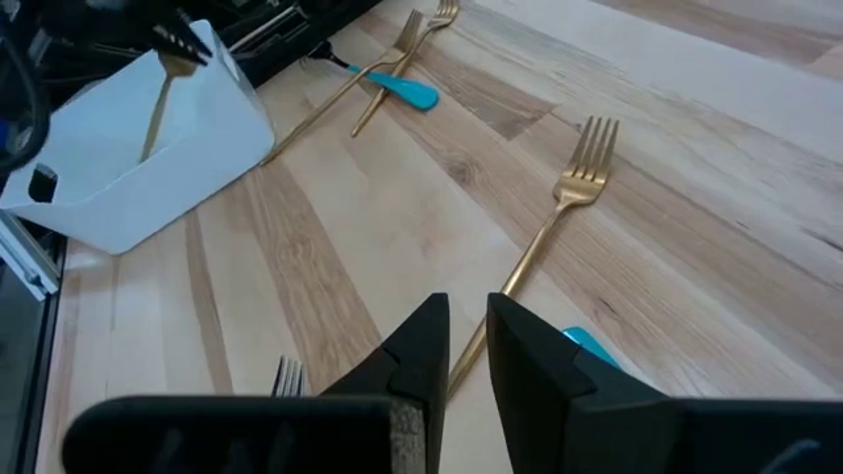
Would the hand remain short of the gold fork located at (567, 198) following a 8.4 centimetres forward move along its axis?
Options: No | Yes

Yes

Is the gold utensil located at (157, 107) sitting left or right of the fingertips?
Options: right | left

left

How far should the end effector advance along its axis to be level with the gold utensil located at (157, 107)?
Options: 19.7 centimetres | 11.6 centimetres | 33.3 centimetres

33.3 centimetres

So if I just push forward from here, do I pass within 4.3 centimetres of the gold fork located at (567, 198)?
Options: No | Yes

No

